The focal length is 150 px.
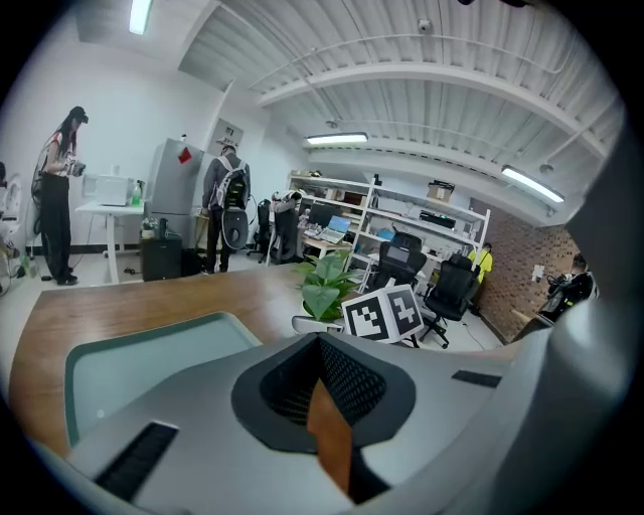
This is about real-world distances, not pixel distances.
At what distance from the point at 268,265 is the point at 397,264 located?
1833 mm

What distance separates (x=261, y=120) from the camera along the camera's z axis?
6.910ft

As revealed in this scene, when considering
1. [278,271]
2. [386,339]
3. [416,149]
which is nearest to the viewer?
[386,339]

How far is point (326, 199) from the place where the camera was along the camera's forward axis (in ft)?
9.831

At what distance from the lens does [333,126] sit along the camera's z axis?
6.362 feet

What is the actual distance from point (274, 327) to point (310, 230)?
207.4 centimetres

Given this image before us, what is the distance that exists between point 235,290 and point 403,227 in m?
3.299

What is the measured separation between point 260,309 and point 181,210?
2.017 meters

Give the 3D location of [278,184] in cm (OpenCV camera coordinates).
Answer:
(-91.6, -155.4, 320.8)

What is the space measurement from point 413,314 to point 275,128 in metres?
3.776

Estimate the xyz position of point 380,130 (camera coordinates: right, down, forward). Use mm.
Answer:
(1124, -2235, 2201)

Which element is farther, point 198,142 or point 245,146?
point 245,146

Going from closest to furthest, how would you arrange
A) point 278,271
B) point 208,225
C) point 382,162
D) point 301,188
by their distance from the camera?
point 278,271 → point 208,225 → point 382,162 → point 301,188

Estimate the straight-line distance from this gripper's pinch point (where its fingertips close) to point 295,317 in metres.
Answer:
0.169

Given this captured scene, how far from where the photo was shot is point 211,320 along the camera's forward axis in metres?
0.267

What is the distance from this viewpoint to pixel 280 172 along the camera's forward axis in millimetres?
3149

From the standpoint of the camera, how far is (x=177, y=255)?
1247 millimetres

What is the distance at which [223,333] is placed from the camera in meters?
0.254

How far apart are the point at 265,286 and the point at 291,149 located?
3.740m

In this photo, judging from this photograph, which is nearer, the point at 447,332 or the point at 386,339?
the point at 386,339

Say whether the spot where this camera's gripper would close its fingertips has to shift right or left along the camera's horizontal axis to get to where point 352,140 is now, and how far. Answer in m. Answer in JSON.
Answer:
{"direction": "right", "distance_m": 0.555}

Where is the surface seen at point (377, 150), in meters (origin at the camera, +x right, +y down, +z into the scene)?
(1.316, -2.299, 2.892)

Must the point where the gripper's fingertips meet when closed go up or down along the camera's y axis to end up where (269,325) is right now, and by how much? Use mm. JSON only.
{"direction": "down", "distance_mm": 118}

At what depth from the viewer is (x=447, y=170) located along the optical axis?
222.5 centimetres

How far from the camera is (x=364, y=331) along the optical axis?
0.176 meters

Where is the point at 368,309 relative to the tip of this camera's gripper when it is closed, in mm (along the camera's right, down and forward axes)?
(55, 17, 69)

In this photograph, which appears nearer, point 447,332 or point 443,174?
point 447,332
